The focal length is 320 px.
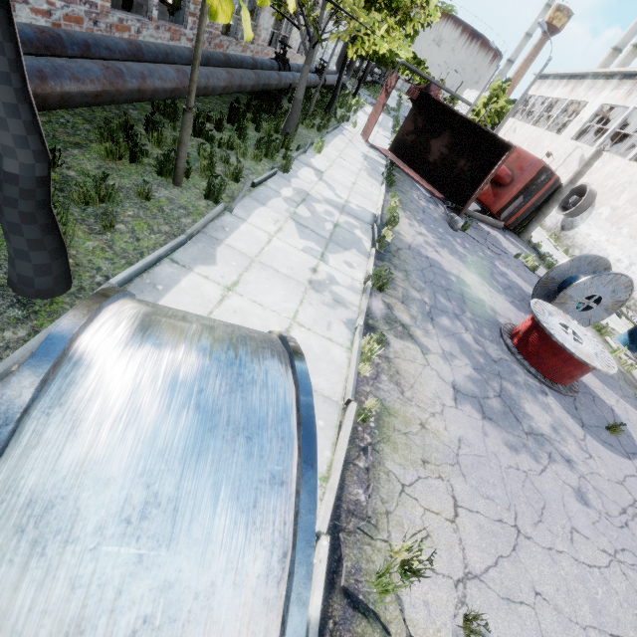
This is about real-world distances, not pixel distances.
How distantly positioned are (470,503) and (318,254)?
4.72 m

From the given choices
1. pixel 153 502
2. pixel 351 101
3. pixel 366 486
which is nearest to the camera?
pixel 153 502

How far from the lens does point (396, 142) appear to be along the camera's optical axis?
17094 millimetres

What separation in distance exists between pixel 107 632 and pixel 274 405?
0.68m

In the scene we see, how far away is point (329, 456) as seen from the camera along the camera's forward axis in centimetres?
344

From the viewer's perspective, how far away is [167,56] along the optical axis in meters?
7.38

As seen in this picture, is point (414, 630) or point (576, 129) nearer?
point (414, 630)

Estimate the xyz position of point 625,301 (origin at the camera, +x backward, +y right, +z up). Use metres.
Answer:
(-8.81, 8.50, 0.48)

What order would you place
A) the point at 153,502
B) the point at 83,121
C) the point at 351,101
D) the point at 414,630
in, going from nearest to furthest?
the point at 153,502 → the point at 414,630 → the point at 83,121 → the point at 351,101

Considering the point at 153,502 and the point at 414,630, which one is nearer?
the point at 153,502

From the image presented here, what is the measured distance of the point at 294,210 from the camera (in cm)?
733

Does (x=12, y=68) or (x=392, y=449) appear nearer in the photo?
(x=12, y=68)

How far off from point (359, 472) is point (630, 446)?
6.64m

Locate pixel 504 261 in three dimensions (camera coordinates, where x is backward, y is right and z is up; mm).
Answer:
(-12242, 7135, 2200)

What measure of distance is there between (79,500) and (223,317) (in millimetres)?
3459

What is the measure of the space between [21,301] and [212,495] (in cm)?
355

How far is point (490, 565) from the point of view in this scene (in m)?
3.36

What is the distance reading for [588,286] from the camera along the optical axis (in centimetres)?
841

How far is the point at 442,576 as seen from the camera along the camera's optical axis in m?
3.07

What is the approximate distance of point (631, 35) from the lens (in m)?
60.8

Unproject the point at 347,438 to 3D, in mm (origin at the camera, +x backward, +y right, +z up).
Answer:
(-3525, 325, -1328)

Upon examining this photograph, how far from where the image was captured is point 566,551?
3.92 metres

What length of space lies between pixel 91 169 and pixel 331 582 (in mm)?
6439
